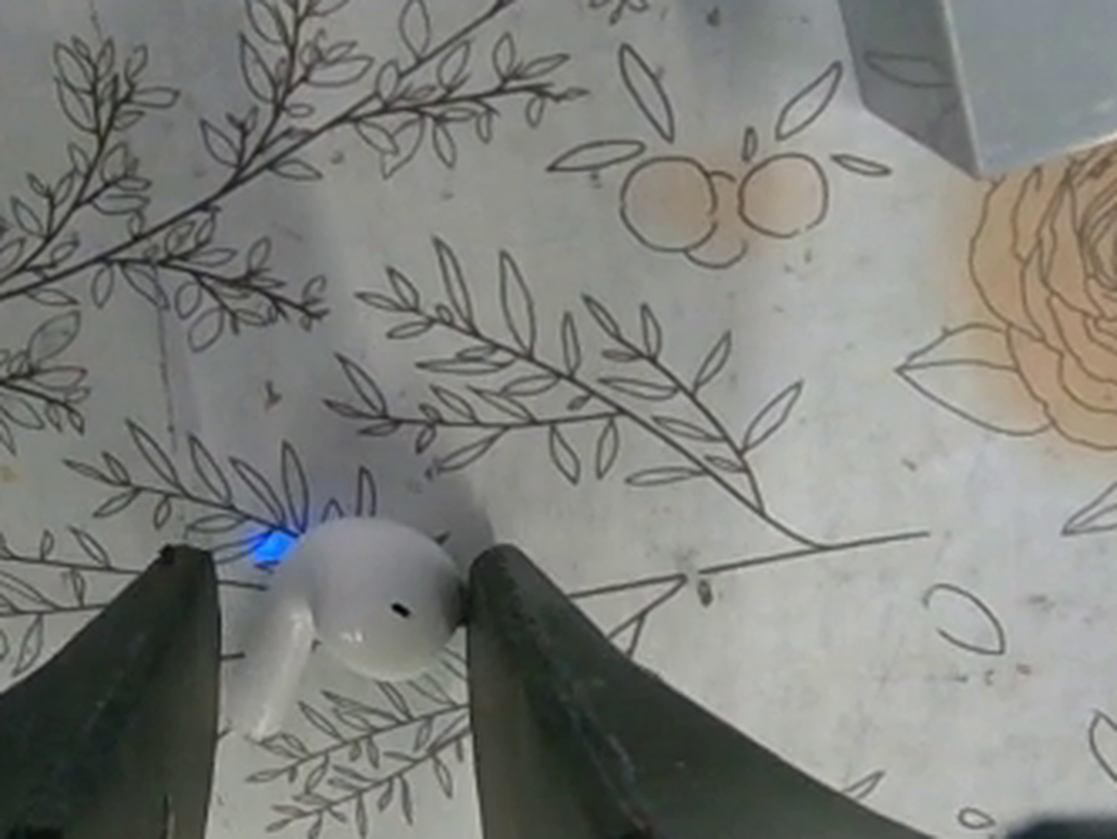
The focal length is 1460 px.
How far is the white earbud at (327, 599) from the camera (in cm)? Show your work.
Physical size ≈ 1.5 cm
Edges: (302, 535), (355, 669)
Apparent size = √((355 − 302)² + (669 − 535)²) = 144 px
Depth = focal length × physical size / apparent size = 1460 × 1.5 / 144 = 15.2 cm
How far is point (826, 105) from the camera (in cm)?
13.3
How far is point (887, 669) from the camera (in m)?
0.153
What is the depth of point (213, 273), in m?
0.144
